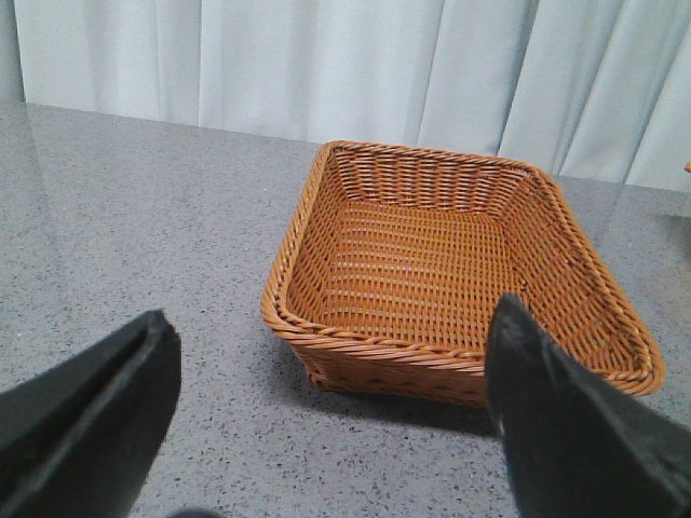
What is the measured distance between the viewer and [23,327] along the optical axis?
0.375 meters

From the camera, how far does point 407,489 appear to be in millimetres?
296

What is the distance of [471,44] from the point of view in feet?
2.241

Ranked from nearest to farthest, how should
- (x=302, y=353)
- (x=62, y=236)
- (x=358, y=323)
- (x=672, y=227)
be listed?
(x=302, y=353) → (x=358, y=323) → (x=62, y=236) → (x=672, y=227)

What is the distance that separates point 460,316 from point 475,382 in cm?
12.0

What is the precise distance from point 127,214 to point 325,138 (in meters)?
0.332

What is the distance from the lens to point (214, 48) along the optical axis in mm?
712

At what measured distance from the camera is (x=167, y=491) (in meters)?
0.280

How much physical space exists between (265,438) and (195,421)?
43 mm

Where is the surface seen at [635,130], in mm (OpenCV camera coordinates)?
(400, -145, 739)

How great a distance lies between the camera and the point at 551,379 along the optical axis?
0.086m

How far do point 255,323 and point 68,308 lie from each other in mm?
138

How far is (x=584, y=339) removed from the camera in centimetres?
37.3

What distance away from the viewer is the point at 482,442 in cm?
32.9

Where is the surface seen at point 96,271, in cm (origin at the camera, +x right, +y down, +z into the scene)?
(-20.7, 3.0, 44.1)

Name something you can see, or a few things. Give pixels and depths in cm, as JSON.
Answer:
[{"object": "brown basket", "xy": [454, 270], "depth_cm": 48.4}]

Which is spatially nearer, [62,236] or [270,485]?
[270,485]
